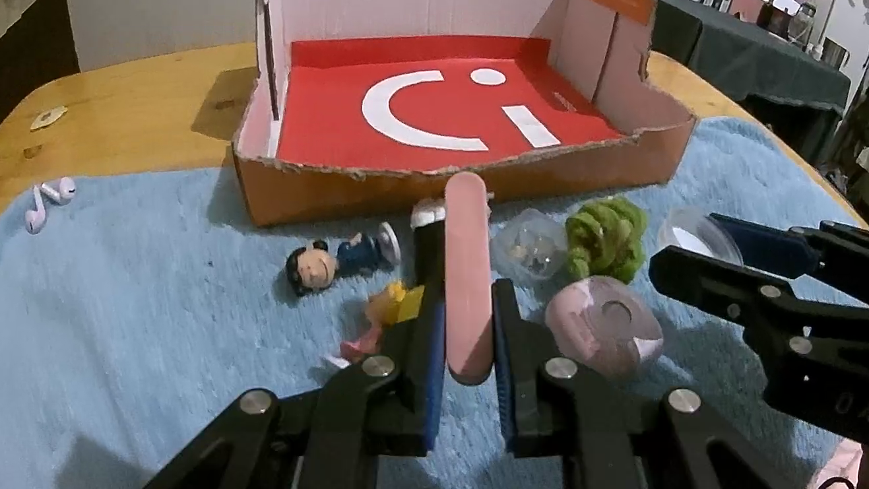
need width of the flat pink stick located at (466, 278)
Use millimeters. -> Around 13 millimeters, I'd say.
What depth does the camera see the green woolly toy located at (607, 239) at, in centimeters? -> Roughly 17.2 centimeters.
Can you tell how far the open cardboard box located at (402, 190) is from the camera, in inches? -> Looks like 7.4 inches.
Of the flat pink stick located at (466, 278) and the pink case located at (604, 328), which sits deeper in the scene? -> The pink case is farther.
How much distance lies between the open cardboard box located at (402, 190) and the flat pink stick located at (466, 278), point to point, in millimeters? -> ~86 millimeters
